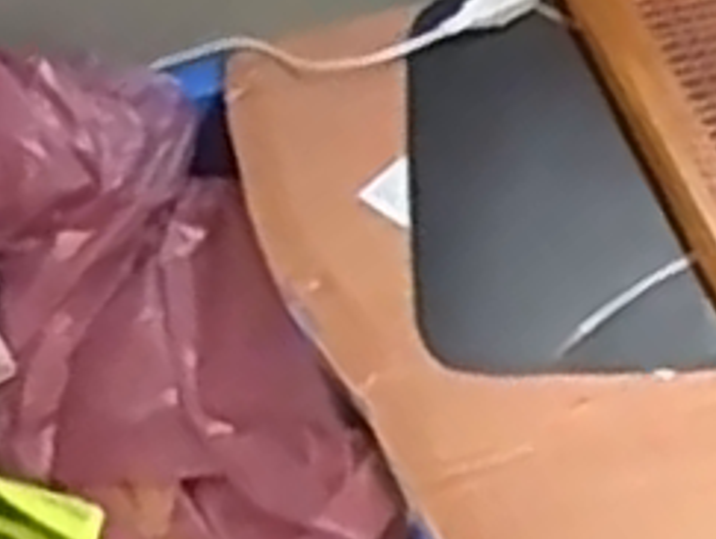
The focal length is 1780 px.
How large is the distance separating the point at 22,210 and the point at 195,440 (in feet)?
0.556

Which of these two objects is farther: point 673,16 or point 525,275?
point 673,16

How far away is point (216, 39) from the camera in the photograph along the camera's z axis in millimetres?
1058

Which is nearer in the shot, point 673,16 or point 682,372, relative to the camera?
point 682,372

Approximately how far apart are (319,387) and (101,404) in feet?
0.401

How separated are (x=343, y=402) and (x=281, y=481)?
0.051 meters

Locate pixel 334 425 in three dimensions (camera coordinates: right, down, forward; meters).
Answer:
(-0.011, 0.075, 0.865)

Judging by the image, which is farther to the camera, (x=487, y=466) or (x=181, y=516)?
(x=181, y=516)

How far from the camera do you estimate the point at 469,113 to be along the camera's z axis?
98.0 centimetres

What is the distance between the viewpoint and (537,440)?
82.8cm

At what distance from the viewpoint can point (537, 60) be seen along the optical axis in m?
0.998

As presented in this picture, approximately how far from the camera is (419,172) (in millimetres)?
953

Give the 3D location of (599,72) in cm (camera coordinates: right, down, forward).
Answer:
(13.4, -10.9, 97.8)

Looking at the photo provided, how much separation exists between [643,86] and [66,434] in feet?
1.173

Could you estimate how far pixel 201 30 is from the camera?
107.5 cm

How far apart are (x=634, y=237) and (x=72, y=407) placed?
30.2 cm

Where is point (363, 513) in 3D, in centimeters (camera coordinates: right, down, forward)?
(0.3, 11.5, 84.4)

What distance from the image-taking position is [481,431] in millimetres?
833

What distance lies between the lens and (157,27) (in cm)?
107.1

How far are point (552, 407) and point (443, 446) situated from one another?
0.057 meters

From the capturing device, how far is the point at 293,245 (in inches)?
36.66
